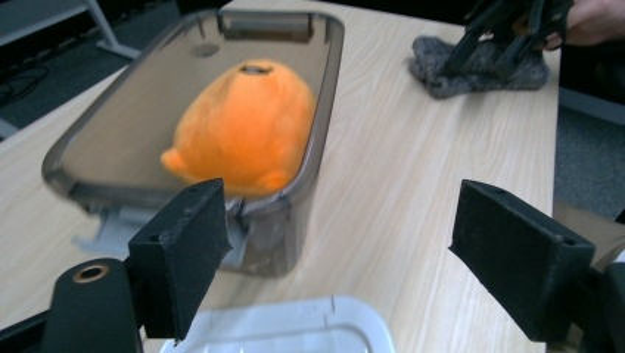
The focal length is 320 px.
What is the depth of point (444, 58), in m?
0.406
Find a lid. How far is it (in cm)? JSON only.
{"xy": [332, 324], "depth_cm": 23.3}
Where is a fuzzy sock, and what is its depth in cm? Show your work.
Location: (478, 80)
Opposite edges: (477, 89), (482, 41)
Apparent span = √((482 - 477)² + (89 - 41)²) = 48 px
Actual span ≈ 6.2 cm
Distance from the camera = focal length · actual span / apparent span = 320 · 6.2 / 48 = 41.3 cm
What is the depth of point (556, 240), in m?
0.065
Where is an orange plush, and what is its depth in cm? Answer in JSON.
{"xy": [246, 121], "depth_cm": 24.8}
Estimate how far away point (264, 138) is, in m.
0.248
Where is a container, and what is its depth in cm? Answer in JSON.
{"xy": [102, 169], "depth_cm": 21.7}
